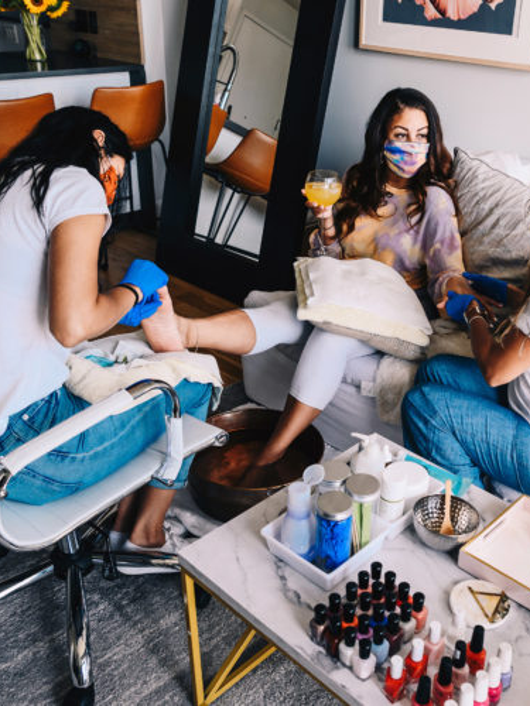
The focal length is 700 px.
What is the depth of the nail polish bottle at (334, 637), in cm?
103.4
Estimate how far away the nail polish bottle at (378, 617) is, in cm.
104.8
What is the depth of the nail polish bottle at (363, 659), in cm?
99.4
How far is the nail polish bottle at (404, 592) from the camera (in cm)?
108.0
